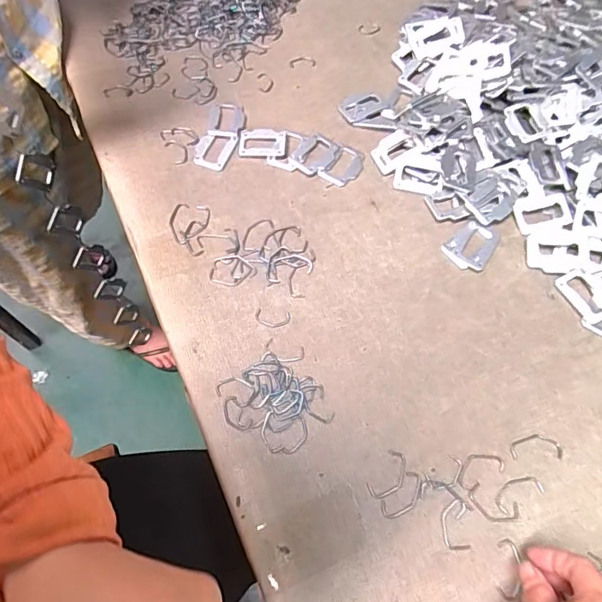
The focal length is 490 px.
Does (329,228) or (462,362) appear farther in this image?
(329,228)

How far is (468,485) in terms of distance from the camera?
382mm

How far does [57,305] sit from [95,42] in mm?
458

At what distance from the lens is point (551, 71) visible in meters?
0.544

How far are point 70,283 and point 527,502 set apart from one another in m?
0.722

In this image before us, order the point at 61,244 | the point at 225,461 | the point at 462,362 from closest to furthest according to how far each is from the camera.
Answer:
the point at 225,461
the point at 462,362
the point at 61,244

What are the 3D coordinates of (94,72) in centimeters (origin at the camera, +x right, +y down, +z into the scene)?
(-24.1, -26.6, 56.5)

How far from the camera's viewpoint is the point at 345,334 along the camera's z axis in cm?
43.4

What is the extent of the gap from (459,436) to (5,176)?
0.594m

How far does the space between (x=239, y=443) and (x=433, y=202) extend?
30.8 centimetres

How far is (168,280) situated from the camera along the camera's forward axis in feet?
1.472

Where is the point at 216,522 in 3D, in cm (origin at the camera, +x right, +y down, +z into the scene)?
(-8.8, 23.3, 50.8)

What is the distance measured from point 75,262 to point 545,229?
1.818 feet

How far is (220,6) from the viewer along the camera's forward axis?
2.049ft

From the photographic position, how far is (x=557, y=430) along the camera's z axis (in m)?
0.403

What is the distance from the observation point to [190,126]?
1.732 feet

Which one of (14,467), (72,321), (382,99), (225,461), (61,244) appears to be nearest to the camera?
(14,467)

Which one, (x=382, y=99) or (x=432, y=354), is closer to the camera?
(x=432, y=354)

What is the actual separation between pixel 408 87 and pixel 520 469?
43.4 cm

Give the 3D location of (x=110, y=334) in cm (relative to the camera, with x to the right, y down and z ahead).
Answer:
(-41.3, 7.3, 105.4)

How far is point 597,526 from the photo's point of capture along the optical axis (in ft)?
1.219

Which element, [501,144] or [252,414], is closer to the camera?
[252,414]

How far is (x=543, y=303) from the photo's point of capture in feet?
1.503
